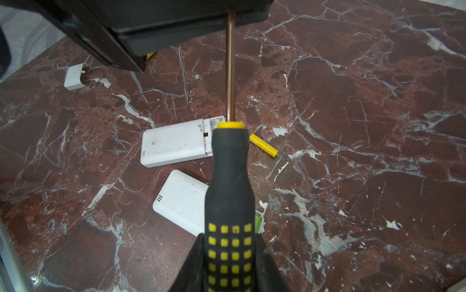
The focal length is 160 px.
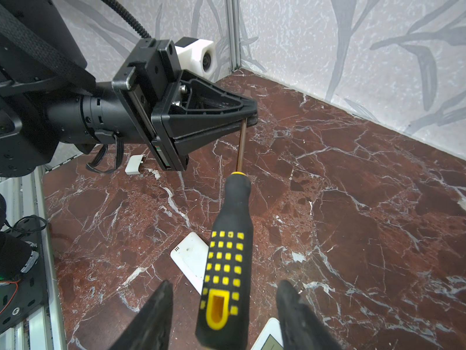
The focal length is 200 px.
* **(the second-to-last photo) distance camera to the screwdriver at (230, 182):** 2.7 in.
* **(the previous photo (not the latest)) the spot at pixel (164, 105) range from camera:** 11.1 in.
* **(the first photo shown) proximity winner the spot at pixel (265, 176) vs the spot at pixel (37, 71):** The spot at pixel (265, 176).
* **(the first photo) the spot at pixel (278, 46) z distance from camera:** 11.9 in.
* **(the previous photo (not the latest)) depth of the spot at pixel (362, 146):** 8.5 in.
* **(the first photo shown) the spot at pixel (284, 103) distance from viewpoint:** 10.1 in.
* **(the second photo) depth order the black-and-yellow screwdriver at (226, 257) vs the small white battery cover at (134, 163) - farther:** The small white battery cover.
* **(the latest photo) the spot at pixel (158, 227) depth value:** 14.5 in.
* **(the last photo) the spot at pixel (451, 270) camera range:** 11.5 in.
